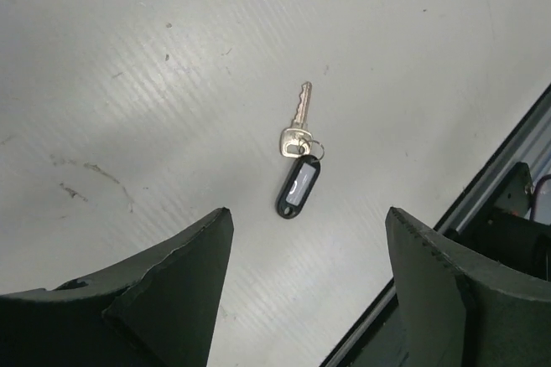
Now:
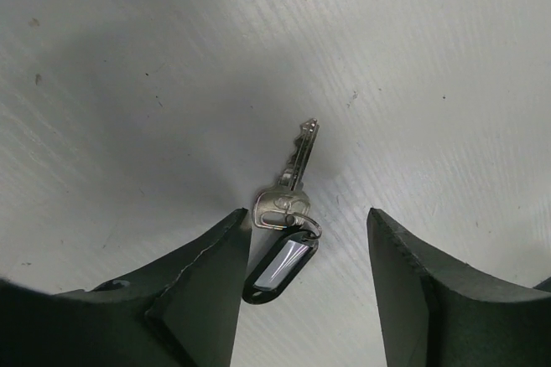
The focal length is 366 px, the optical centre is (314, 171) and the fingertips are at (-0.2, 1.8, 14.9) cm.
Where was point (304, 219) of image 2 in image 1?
[310, 146]
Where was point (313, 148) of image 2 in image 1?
[309, 100]
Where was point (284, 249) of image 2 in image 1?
[301, 171]
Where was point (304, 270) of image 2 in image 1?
[313, 190]
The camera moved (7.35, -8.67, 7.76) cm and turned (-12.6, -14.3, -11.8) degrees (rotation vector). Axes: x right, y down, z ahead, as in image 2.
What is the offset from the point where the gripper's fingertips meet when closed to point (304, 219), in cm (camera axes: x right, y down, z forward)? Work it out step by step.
Match in image 1: (310, 146)
Lens distortion: small
With the camera's turn undone = (310, 146) rotated by (12.6, 14.3, 11.8) degrees = (419, 70)
Parallax in y = 70 - 219 = -149 px
Pixels from centre = 70 - 171 = -101 px
Depth = (focal length * move down - pixels from centre * move ahead) / parallax = (366 * (-8.67) - (-101) * 7.76) / (-149) = (-3173.22 - (-783.76)) / (-149) = -2389.46 / (-149) = 16.0 cm
Right of the camera = (x - centre x) * depth / focal length = (304 - 314) * 16.0 / 366 = -0.4 cm
Down from the camera = (y - centre y) * depth / focal length = (219 - 171) * 16.0 / 366 = 2.1 cm
Offset = (right, down, depth) - fingertips = (-0.4, 2.1, 16.0) - (-0.2, 1.8, 14.9) = (-0.2, 0.3, 1.1) cm
Would closing now pinch that exact spot? maybe
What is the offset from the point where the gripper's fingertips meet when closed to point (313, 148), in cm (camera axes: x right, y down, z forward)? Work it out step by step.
Match in image 1: (309, 100)
Lens distortion: small
With the camera's turn undone = (309, 100) rotated by (12.6, 14.3, 11.8) degrees = (430, 18)
Parallax in y = 18 - 148 = -130 px
Pixels from centre = 18 - 171 = -153 px
Depth = (focal length * move down - pixels from centre * move ahead) / parallax = (366 * (-8.67) - (-153) * 7.76) / (-130) = (-3173.22 - (-1187.28)) / (-130) = -1985.94 / (-130) = 15.3 cm
Right of the camera = (x - centre x) * depth / focal length = (313 - 314) * 15.3 / 366 = 0.0 cm
Down from the camera = (y - centre y) * depth / focal length = (148 - 171) * 15.3 / 366 = -1.0 cm
Offset = (right, down, depth) - fingertips = (0.0, -1.0, 15.3) - (-0.2, 1.8, 14.9) = (0.2, -2.8, 0.4) cm
Would closing now pinch that exact spot? no
